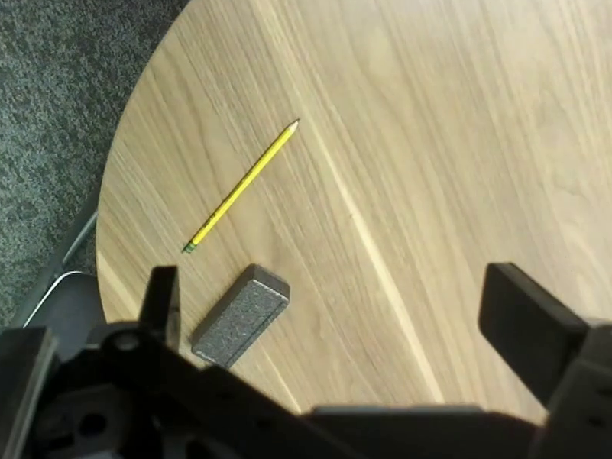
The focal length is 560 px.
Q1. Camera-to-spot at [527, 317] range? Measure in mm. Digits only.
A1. 144

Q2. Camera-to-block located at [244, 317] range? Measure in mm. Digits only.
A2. 605

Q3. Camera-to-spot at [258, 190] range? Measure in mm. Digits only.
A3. 550

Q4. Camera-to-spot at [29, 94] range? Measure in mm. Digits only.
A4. 1211

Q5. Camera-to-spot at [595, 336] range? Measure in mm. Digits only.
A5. 125

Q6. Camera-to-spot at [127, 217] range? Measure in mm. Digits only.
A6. 563

